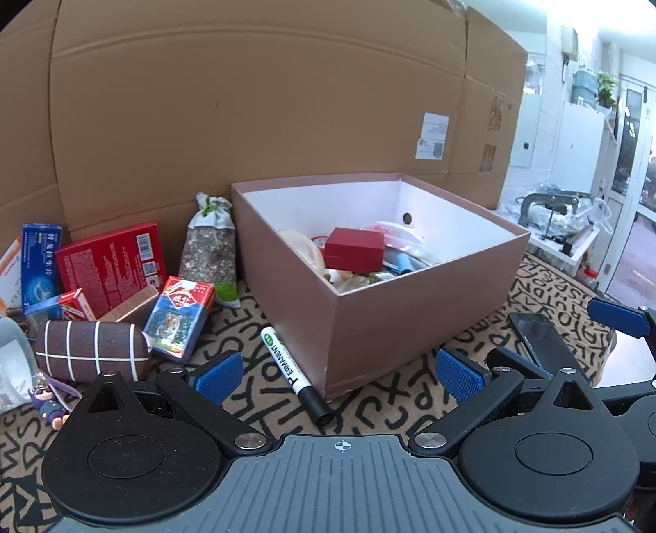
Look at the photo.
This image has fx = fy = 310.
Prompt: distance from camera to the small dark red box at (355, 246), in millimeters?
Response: Roughly 355 millimeters.

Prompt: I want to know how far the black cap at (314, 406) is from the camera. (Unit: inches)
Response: Roughly 9.3 inches.

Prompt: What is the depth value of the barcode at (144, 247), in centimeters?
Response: Roughly 30.2 centimeters.

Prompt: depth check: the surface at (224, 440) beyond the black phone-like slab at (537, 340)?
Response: No.

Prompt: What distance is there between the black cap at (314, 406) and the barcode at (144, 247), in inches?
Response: Roughly 10.1 inches.

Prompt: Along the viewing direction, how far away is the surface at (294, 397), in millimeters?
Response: Roughly 258 millimeters.

